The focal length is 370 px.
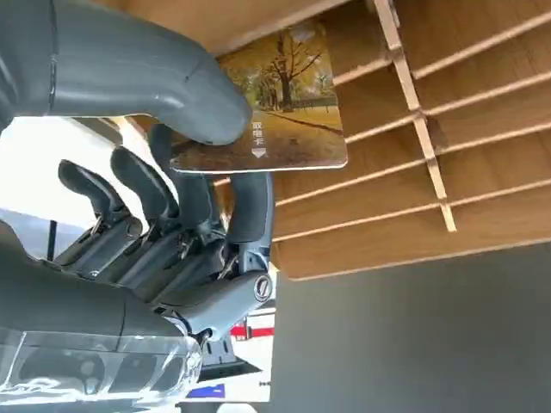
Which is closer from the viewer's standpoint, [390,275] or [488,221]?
[488,221]

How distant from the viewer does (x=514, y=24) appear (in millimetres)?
111

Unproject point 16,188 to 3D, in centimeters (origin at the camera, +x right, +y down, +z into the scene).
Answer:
(-25.0, -1.7, 33.6)

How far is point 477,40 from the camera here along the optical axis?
115 millimetres

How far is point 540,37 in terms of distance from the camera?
4.89 inches

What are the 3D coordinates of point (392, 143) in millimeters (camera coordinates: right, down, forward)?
(48, -27, 162)

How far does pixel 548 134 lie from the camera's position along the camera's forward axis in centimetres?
16.3

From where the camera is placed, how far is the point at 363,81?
0.15m

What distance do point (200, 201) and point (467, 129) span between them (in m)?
0.11

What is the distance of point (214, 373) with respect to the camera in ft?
4.36

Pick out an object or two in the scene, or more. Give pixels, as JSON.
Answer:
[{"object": "card", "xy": [280, 103]}]

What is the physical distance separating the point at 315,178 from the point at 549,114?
0.282 ft

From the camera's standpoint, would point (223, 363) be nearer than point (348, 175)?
No

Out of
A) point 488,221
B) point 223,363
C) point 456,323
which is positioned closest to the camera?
point 488,221

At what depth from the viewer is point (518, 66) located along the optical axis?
0.12 m

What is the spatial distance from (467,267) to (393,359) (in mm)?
87

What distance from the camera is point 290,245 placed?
0.733 ft

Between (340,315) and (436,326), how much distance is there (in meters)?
0.07
